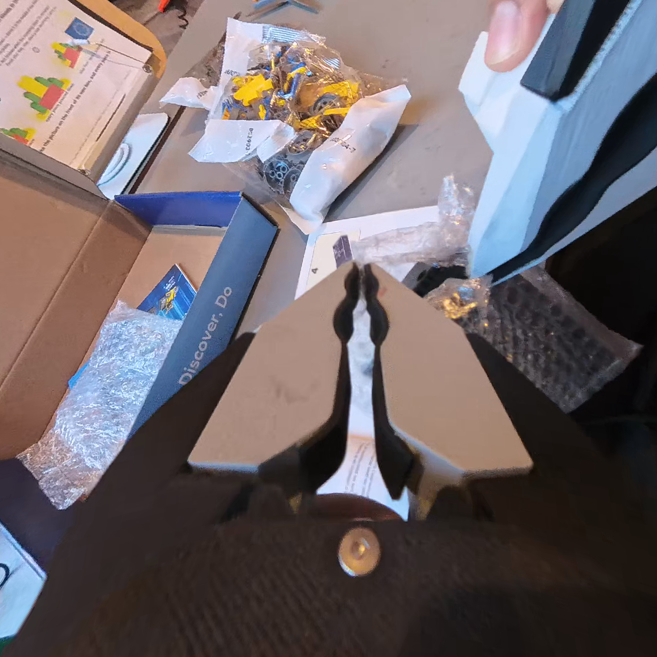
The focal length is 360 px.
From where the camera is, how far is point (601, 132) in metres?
0.082

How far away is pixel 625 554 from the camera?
0.052 metres

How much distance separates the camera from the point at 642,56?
0.069 metres

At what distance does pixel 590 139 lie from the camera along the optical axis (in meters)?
0.082

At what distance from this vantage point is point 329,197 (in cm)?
33.0

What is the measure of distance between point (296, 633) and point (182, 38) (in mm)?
967

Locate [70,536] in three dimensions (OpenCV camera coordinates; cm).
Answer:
(-3.9, 3.1, 6.2)

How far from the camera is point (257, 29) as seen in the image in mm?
406

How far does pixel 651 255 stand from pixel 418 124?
23.5 cm

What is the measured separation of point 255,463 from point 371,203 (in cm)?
30.2

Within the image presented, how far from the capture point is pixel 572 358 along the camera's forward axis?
0.157m

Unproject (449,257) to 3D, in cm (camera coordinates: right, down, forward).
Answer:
(5.0, -3.0, 14.1)

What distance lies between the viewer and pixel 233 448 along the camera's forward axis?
72 mm

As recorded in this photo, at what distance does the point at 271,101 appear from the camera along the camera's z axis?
0.357m

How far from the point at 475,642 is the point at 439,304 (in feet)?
0.348

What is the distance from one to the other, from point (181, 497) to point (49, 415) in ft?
1.596

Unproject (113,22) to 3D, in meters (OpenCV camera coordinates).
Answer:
(-0.308, -0.448, 0.523)

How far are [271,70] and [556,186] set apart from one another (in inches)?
14.87
